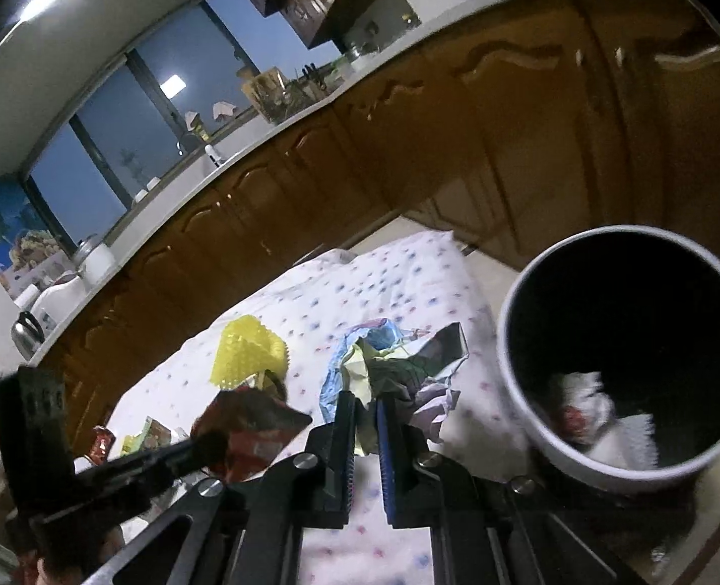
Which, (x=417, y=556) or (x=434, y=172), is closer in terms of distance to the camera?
(x=417, y=556)

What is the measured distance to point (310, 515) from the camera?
6.0 cm

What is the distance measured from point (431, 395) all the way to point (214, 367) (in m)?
0.284

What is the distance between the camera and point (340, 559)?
14.1 centimetres

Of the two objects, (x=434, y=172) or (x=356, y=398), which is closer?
(x=356, y=398)

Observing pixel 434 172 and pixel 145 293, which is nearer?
pixel 434 172

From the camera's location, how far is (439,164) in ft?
3.057

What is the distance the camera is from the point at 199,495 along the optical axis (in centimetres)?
5.8

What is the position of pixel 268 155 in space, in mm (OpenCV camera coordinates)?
(-451, -689, 1403)

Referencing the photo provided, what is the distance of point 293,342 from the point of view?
1.201ft

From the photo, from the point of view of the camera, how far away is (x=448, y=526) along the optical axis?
50mm

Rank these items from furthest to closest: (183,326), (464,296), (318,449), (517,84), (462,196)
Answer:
(183,326) > (462,196) > (517,84) > (464,296) > (318,449)

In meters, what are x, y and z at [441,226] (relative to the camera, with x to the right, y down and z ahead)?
(0.347, -0.284, 1.283)

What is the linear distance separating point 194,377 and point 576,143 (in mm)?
774

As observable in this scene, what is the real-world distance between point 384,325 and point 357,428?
0.165 feet

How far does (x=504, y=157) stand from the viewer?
0.627 metres

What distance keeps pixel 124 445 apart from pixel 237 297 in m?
1.353

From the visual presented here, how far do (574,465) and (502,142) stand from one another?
2.256 ft

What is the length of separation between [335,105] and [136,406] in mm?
1478

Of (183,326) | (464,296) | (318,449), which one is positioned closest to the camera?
(318,449)

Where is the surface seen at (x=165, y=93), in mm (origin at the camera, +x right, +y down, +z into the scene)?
(-1388, -1476, 1574)

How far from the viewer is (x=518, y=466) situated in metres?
0.144

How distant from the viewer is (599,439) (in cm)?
19.2
